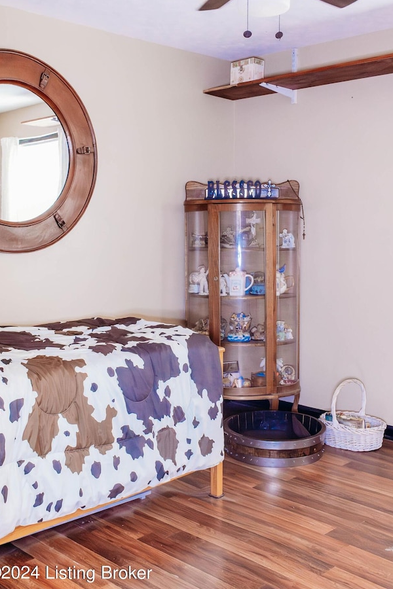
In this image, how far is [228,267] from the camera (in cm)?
381

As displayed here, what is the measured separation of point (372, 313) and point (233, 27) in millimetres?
1816

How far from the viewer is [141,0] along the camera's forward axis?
3.04m

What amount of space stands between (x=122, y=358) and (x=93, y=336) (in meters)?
0.34

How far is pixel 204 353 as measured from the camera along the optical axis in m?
2.79

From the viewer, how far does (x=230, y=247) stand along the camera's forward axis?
3.80 m

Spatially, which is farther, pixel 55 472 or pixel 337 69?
pixel 337 69

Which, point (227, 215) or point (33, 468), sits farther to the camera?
point (227, 215)

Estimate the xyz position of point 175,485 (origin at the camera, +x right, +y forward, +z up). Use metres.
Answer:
(-0.10, 3.07, -0.92)

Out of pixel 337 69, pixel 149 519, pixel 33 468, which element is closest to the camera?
pixel 33 468

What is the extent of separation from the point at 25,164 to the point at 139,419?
152 centimetres

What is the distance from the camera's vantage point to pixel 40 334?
2824mm

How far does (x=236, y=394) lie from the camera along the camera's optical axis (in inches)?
150

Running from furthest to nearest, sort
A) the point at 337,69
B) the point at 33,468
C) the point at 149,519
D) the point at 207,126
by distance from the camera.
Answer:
the point at 207,126 → the point at 337,69 → the point at 149,519 → the point at 33,468

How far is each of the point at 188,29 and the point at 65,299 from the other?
1647 millimetres

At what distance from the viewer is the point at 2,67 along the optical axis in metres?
3.09

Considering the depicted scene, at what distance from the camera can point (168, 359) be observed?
266cm

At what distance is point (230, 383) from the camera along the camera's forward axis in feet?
12.6

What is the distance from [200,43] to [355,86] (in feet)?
3.16

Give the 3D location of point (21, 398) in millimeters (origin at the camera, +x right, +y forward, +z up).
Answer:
(-599, 2175, -355)

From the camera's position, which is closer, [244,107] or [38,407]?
[38,407]

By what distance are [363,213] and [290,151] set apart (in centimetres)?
67

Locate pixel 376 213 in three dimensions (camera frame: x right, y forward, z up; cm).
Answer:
(106, 371, 48)
